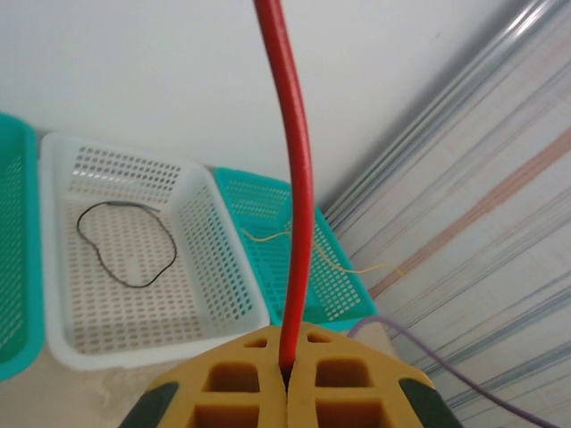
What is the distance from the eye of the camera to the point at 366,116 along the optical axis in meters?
0.881

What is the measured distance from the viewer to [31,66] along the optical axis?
1.707ft

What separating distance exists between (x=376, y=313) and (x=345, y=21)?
0.553 m

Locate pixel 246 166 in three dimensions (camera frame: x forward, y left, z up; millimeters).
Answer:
(857, 97, 117)

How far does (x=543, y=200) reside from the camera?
2.264 feet

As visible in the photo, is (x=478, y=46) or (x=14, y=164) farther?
(x=478, y=46)

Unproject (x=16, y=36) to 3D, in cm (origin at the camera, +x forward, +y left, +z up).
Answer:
(48.5, 38.1, 25.2)

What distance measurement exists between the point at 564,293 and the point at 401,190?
15.78 inches

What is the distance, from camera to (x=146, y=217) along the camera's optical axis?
0.607 m

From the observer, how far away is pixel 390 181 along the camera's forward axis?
36.94 inches

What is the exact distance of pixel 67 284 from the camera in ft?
1.469

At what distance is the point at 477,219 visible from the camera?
774 mm

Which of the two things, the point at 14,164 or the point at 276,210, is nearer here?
the point at 14,164

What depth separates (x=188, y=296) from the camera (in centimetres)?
55.0

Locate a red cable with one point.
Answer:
(295, 179)

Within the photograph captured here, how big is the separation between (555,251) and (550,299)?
9.3cm

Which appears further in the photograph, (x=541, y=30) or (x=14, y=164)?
(x=541, y=30)

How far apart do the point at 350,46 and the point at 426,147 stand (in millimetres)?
333
